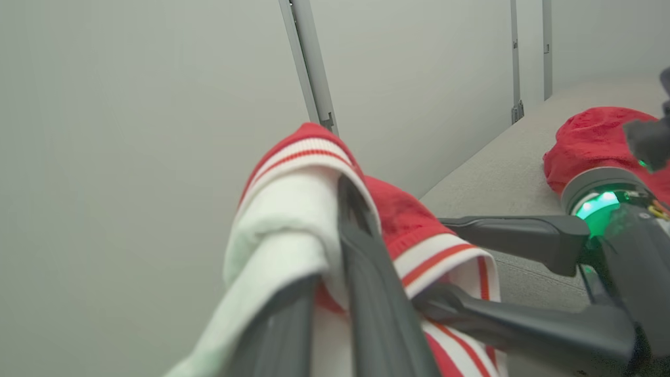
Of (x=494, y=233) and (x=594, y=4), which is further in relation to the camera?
(x=594, y=4)

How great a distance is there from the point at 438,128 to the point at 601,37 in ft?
2.445

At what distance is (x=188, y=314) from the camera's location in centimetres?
63.3

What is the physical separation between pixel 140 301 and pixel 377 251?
2.074 feet

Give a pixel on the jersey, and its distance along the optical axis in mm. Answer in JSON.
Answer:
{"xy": [405, 215], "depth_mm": 133}

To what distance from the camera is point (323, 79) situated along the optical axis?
2.436 ft

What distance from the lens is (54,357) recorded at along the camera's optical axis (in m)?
0.499

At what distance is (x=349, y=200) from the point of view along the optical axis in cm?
9.2

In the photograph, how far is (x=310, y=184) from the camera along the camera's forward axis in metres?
0.087

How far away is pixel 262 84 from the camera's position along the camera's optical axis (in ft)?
2.113

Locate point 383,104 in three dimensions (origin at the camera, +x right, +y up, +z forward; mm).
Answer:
(140, 237, 891)

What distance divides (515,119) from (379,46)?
98.5 cm

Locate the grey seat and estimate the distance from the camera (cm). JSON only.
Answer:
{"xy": [503, 175], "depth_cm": 58.1}

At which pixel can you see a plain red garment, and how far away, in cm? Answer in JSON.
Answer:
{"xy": [588, 136], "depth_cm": 41.2}

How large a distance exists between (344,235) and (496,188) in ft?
1.791

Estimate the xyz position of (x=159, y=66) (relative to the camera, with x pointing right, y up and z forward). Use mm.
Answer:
(-290, 203, 518)

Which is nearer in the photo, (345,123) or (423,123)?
(345,123)

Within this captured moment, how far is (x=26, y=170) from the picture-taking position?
436 mm

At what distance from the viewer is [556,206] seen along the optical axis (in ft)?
1.518

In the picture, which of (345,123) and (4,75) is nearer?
(4,75)
